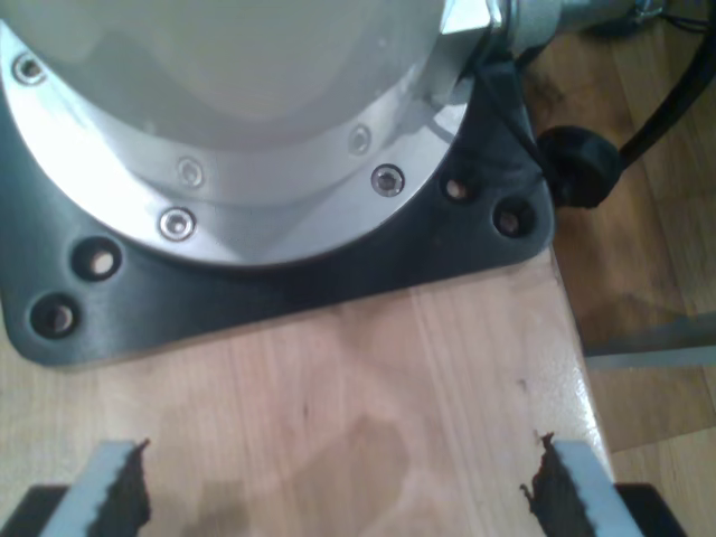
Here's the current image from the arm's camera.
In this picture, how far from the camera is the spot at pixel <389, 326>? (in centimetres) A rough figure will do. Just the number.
19
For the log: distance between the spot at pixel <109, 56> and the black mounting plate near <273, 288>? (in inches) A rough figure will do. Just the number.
4
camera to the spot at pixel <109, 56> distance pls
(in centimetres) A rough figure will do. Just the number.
8
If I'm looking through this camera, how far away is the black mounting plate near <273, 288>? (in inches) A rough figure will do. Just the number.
7
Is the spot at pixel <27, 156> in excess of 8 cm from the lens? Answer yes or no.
yes
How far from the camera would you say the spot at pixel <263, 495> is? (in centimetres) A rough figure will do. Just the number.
18
